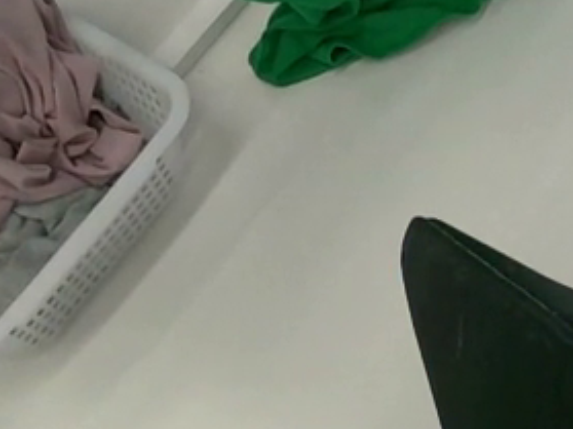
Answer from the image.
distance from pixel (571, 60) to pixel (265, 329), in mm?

approximately 296 millimeters

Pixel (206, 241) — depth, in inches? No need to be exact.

approximately 25 inches

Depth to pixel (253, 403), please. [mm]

approximately 557 millimeters

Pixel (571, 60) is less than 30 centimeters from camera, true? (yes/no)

no

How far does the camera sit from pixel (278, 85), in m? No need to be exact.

approximately 0.67 meters

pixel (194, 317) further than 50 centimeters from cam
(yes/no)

yes

